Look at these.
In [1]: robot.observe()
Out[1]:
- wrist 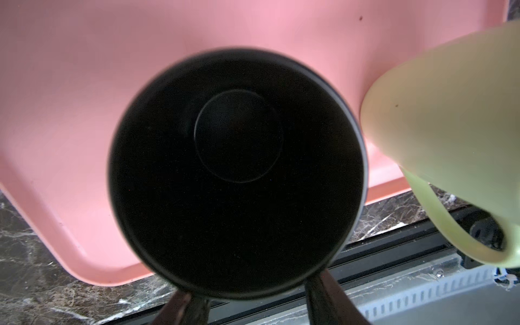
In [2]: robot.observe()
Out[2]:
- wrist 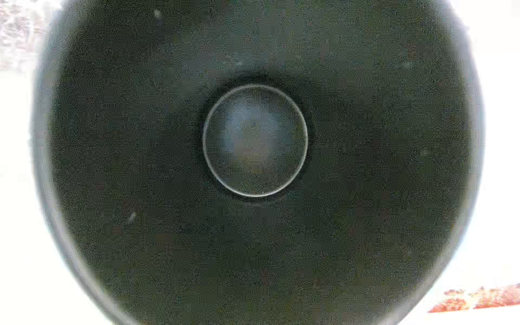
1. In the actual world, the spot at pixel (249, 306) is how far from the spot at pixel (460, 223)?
~67 mm
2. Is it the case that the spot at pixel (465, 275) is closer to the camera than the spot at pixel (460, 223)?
Nope
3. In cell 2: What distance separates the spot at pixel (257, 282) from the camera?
73 mm, roughly.
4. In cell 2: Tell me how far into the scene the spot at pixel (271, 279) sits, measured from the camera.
Approximately 76 mm.
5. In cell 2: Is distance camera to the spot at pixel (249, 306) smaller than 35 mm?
Nope
